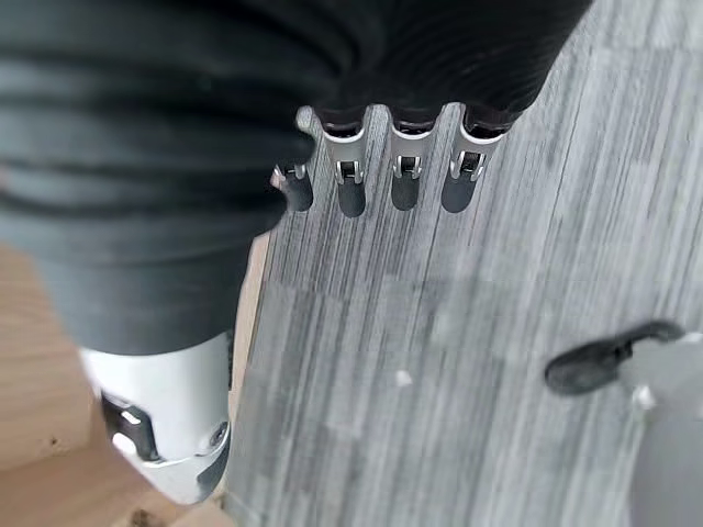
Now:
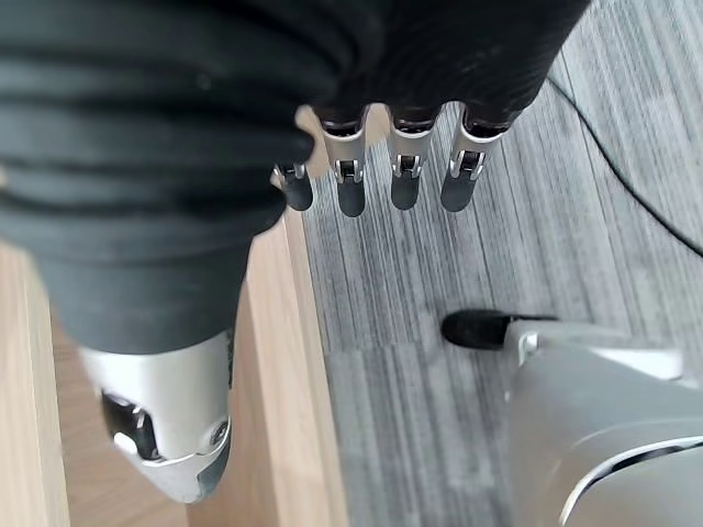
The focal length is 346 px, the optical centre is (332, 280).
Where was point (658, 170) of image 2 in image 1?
[608, 232]
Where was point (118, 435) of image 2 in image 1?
on the gripper
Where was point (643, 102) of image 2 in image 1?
[629, 163]
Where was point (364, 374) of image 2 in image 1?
[289, 312]
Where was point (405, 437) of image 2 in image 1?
[303, 374]
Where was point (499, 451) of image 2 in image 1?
[370, 411]
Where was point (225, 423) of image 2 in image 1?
on the gripper
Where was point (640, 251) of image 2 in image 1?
[556, 296]
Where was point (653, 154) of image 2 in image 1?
[611, 215]
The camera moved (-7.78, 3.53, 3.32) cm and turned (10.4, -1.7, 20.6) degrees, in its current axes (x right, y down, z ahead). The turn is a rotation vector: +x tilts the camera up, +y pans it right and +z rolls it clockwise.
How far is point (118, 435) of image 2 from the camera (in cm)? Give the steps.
Match in image 1: it moves with the camera, so can't triangulate
Depth by eye: about 7.4 cm
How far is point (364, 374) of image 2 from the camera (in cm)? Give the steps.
Match in image 1: (289, 312)
Lens distortion: small
Without the rotation = (289, 312) rotated by (-10.4, 1.7, -20.6) degrees = (324, 388)
Disparity in x = 324 - 364 = -40 px
Pixels from centre = 324 - 332 = -8 px
Depth = (focal length * move right - pixels from centre * move ahead) / disparity = (346 * (-7.78) - (-8) * 3.32) / (-40) = (-2691.88 - (-26.56)) / (-40) = -2665.32 / (-40) = 66.6 cm
